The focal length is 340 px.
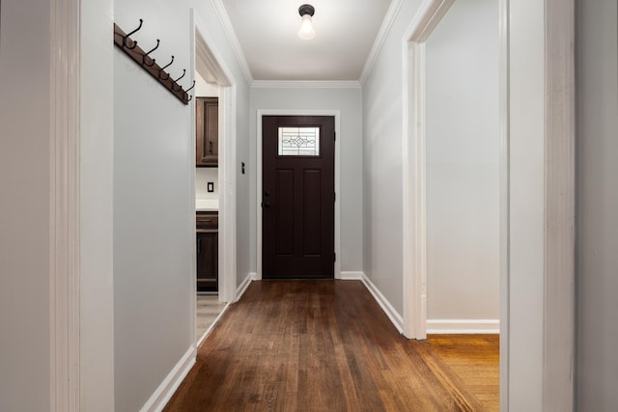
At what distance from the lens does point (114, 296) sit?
1.12 m

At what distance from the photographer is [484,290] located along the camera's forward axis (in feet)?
7.94

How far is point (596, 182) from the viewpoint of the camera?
32.6 inches

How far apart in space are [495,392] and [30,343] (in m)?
1.84

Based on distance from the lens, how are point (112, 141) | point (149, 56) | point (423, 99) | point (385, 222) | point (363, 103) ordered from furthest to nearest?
point (363, 103) > point (385, 222) > point (423, 99) > point (149, 56) > point (112, 141)

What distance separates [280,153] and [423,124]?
219cm

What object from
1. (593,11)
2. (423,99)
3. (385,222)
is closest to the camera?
(593,11)

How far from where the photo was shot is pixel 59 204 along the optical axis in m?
0.84

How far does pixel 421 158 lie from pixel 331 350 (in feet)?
4.40

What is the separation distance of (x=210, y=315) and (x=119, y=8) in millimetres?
2205

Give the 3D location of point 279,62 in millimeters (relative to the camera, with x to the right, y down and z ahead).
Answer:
(-307, -1501, 3584)

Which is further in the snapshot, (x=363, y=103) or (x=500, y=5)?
(x=363, y=103)

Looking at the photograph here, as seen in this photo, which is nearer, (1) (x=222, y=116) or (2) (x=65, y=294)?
(2) (x=65, y=294)

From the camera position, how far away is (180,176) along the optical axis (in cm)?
174

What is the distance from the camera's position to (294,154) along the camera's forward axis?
4168 millimetres

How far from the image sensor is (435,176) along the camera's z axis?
7.84ft

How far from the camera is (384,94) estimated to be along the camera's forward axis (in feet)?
9.59

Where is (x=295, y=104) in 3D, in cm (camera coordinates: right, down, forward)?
(-16, -122, 414)

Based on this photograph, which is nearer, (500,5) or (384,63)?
(500,5)

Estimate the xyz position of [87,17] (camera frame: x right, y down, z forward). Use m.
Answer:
(-0.56, -0.48, 0.87)

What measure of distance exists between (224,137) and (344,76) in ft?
5.64

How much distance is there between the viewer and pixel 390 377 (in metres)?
1.77

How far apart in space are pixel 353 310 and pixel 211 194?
2183 millimetres
